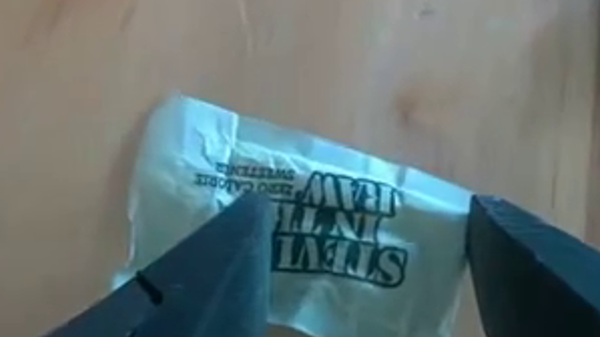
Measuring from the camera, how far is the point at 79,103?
11.5 cm

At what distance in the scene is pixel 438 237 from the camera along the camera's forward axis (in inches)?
4.34

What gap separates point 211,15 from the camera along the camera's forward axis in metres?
0.120

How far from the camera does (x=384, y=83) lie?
0.390ft

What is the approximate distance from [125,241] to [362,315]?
41 millimetres

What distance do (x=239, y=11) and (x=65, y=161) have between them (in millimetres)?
41

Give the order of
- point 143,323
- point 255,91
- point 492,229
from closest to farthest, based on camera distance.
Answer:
point 143,323 → point 492,229 → point 255,91

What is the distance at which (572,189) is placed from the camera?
11.7 cm

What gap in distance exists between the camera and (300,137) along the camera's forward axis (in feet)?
0.369

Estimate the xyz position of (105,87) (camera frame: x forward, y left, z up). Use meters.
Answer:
(0.116, 0.034, 0.015)

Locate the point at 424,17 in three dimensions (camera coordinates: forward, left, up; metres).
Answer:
(0.122, -0.024, 0.029)

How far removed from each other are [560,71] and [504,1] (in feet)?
0.056

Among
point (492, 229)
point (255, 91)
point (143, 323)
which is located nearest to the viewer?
point (143, 323)

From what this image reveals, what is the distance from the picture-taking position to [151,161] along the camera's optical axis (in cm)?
11.0

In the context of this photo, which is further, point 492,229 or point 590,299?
point 492,229

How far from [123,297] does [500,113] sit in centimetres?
7.7

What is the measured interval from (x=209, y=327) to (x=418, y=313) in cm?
5.2

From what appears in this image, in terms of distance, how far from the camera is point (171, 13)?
0.119 m

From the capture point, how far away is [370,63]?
12.0cm

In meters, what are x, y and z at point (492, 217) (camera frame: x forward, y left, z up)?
(0.097, -0.029, -0.007)

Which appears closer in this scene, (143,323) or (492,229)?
(143,323)

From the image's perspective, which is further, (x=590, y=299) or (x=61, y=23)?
(x=61, y=23)
